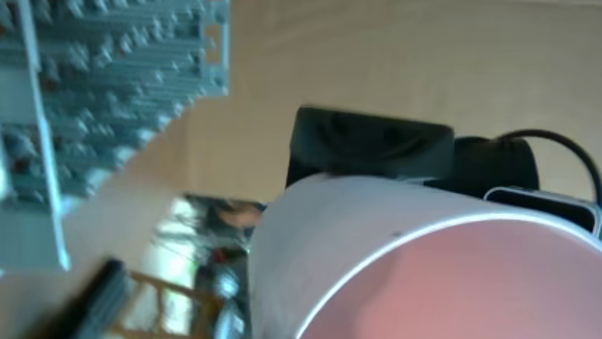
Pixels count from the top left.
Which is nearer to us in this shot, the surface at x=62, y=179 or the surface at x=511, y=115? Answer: the surface at x=62, y=179
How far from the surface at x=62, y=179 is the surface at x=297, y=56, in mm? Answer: 513 millimeters
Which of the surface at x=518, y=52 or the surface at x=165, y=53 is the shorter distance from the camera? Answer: the surface at x=165, y=53
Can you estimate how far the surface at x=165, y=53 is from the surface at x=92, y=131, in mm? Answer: 152 millimeters
